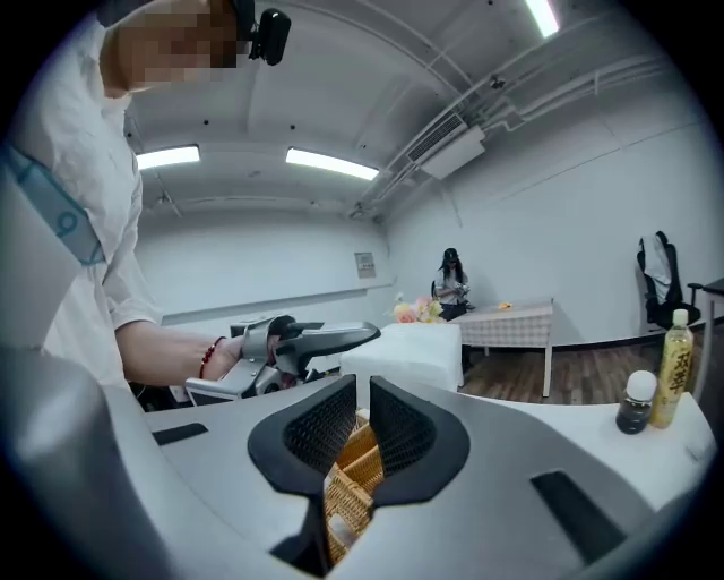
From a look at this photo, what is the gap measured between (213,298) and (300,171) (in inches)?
93.07

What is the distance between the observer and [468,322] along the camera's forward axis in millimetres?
1489

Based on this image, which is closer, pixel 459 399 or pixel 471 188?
pixel 459 399

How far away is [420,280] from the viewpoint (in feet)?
10.741

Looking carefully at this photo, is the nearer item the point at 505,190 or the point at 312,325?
the point at 312,325

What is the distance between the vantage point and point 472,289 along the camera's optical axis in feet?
7.874

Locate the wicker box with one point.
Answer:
(352, 477)

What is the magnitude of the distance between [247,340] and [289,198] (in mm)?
3064

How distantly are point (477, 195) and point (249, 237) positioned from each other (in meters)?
3.695

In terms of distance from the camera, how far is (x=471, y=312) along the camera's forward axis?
2.033 metres

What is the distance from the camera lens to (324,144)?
195.6 centimetres

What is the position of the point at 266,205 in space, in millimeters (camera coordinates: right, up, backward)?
(-1647, 1485, -2549)

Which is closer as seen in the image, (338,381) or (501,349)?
(338,381)

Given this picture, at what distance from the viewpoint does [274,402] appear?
0.216 ft

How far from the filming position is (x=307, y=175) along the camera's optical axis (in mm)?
2359

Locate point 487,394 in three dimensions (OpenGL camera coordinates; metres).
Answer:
(1.217, -1.003, -1.284)

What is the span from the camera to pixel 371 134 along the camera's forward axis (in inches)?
77.40

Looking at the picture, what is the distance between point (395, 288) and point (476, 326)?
99.39 inches
